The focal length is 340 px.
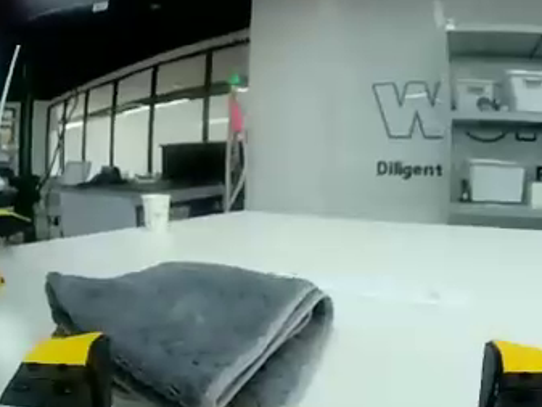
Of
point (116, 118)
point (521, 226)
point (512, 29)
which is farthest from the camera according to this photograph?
point (116, 118)

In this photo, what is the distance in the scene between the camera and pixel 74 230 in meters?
2.411

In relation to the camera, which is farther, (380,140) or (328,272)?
(380,140)

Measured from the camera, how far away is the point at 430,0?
222.5 cm

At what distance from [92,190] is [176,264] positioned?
2297 millimetres

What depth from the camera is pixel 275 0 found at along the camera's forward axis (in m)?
2.714

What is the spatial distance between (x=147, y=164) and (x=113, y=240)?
4.046 metres

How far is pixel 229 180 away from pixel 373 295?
2510 mm

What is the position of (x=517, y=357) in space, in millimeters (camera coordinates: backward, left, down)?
(-75, -73, 48)

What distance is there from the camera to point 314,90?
104.86 inches

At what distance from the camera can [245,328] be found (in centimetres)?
22.1

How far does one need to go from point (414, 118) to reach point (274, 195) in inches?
52.01

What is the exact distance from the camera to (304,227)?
88.0cm

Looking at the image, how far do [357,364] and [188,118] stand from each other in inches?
161.99

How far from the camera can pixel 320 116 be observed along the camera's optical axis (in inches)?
105.14

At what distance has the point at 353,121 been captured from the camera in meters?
2.629

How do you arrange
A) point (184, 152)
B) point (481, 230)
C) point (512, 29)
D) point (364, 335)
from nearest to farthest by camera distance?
point (364, 335) < point (481, 230) < point (512, 29) < point (184, 152)

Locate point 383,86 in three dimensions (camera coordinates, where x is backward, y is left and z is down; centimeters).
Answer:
(-249.4, -89.7, -93.7)

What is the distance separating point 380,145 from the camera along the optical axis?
2551mm

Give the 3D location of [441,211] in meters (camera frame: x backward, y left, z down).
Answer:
(-2.367, -1.301, 0.071)

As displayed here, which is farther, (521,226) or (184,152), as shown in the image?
(184,152)

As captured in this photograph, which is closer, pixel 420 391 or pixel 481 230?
pixel 420 391

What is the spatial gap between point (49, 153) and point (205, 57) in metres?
3.878
